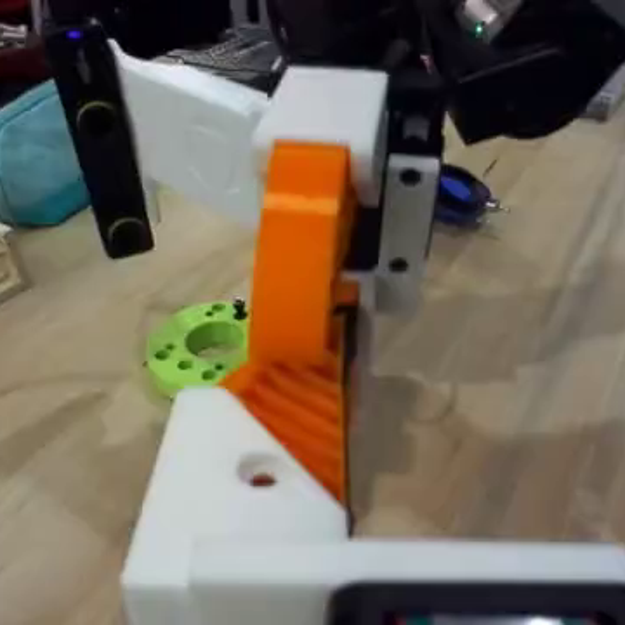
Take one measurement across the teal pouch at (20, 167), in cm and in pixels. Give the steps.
Physical span ≈ 10.5 cm
Edge pixels: (1, 108), (40, 225)
Span in the image = √((40 − 1)² + (225 − 108)²) = 123 px
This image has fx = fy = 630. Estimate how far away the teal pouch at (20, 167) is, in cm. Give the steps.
Distance = focal length × physical span / span in the image = 630 × 10.5 / 123 = 53.8 cm
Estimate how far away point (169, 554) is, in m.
0.139
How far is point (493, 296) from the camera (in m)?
0.491
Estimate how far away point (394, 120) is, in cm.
21.8
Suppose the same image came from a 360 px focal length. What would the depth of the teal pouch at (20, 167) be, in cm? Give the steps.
Distance = focal length × physical span / span in the image = 360 × 10.5 / 123 = 30.7 cm
